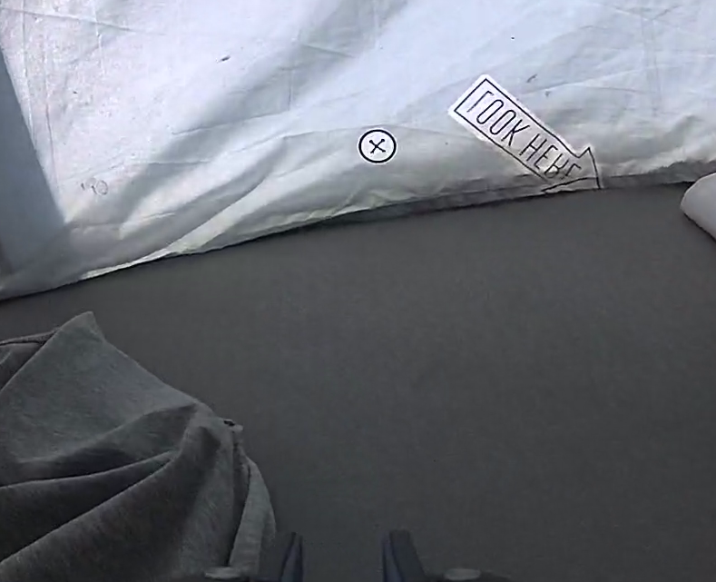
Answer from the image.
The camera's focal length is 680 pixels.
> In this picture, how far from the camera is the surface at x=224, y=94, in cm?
The surface at x=224, y=94 sits about 48.6 cm away.
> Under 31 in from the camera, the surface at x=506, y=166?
yes
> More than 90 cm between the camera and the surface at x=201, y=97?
no
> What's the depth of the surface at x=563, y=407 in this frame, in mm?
352 mm, roughly.
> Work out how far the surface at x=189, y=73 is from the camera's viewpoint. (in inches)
Roughly 18.6 in.
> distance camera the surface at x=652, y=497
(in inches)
Maybe 11.6 in.
